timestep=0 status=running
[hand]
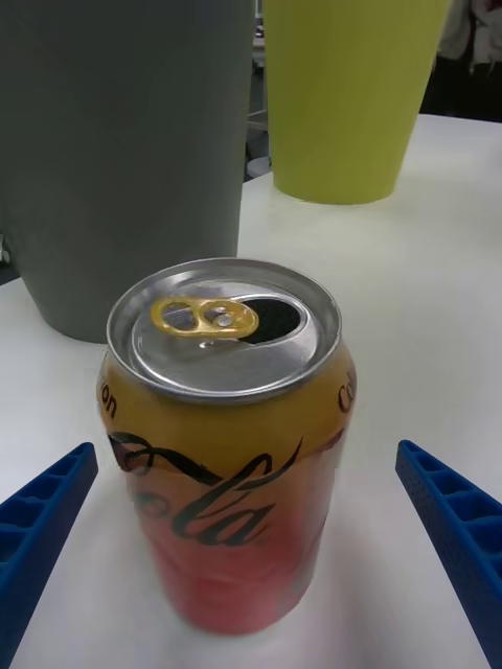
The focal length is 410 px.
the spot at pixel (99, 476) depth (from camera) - 20.3cm.
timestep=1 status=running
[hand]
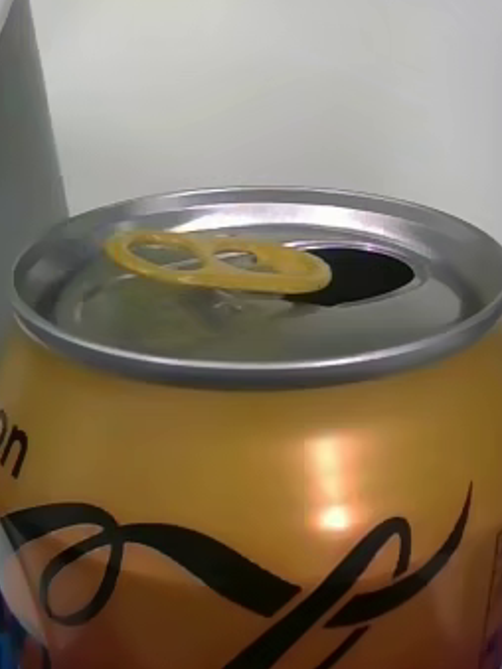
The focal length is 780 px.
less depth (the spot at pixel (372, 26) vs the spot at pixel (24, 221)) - The spot at pixel (24, 221).
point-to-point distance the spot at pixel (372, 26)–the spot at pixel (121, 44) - 14.7cm.
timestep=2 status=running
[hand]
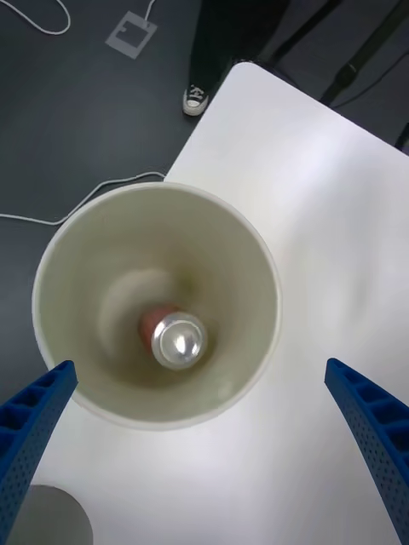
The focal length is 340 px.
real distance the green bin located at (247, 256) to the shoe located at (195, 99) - 134.0cm.
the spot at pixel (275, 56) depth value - 167.3cm.
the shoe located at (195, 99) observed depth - 144.4cm.
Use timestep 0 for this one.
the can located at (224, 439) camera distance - 8.1cm.
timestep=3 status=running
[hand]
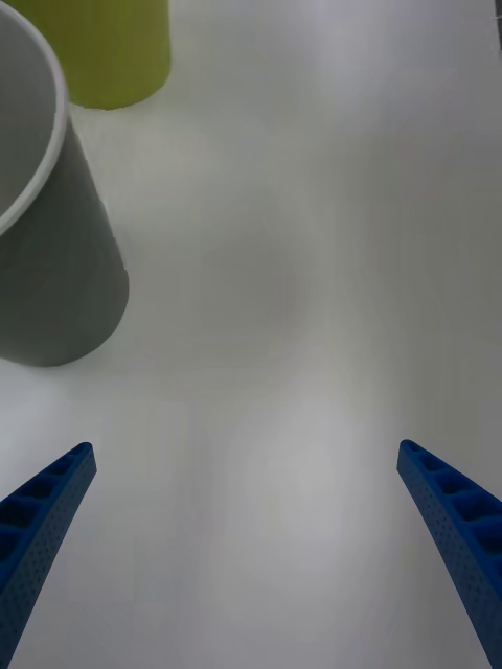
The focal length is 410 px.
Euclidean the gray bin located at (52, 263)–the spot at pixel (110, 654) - 31.9cm.
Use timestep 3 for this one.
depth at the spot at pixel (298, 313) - 43.0cm.
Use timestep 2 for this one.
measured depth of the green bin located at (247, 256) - 33.1cm.
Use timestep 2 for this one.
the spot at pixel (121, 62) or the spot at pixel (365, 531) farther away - The spot at pixel (121, 62).
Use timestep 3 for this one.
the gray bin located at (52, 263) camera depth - 25.9cm.
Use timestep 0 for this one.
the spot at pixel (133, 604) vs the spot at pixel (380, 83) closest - The spot at pixel (133, 604).
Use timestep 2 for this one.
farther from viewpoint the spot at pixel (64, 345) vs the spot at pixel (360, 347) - The spot at pixel (360, 347).
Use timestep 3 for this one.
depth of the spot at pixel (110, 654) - 33.6cm.
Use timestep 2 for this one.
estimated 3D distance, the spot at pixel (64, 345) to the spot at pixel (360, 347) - 48.5cm.
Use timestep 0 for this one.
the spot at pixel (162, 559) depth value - 12.3cm.
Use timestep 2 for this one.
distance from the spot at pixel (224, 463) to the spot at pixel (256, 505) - 7.4cm.
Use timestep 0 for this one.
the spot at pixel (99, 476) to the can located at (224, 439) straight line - 14.9cm.
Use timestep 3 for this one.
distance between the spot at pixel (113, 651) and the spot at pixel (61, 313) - 28.1cm.
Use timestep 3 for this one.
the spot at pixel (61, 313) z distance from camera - 31.3cm.
